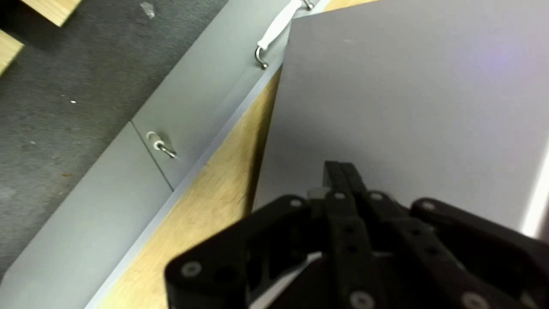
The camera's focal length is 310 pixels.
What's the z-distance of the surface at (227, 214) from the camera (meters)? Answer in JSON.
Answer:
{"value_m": 0.417}
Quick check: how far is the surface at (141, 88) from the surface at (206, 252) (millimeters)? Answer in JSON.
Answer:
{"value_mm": 1155}
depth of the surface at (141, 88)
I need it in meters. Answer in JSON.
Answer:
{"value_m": 1.118}
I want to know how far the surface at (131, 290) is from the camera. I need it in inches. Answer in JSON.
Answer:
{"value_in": 14.8}
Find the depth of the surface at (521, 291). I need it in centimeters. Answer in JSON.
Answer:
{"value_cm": 9.7}
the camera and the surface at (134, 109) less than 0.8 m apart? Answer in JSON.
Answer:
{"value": false}
